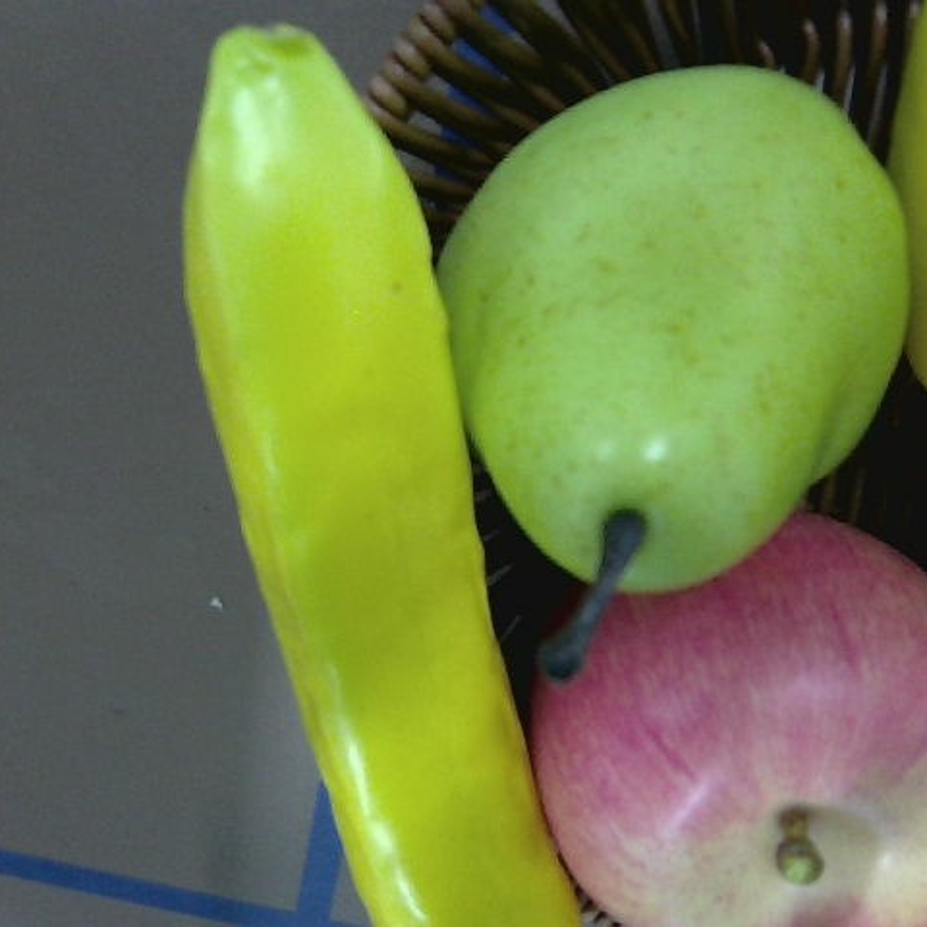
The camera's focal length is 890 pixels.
Q: In standard image coordinates, is the x value of the red apple greater than half the image width?
A: yes
Q: With col = 1 - int(2 * x / width), which index would the red apple get, column 0 or column 1?
A: column 0
Q: Splitting the photo down the middle, which half would be safe to throw away if the green pear is needed, left or right?
A: left
Q: If the robot kept only the left half of the image, would the green pear still be visible?
A: no
